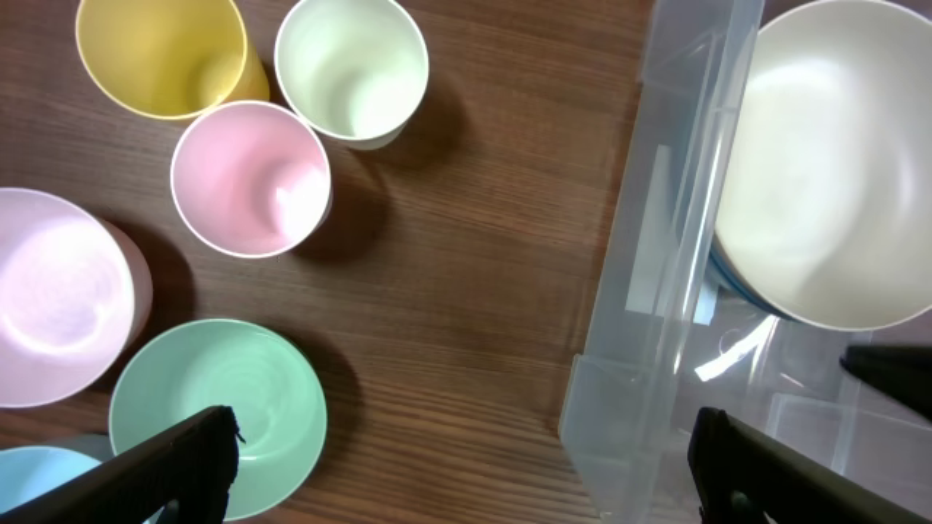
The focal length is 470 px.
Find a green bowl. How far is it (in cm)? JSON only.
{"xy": [219, 361], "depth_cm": 31.1}
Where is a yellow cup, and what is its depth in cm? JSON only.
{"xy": [169, 58], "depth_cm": 27.8}
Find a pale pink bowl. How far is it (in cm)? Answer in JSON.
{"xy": [251, 168], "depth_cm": 30.0}
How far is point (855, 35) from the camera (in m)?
0.302
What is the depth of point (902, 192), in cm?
32.0
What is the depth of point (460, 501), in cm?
33.8
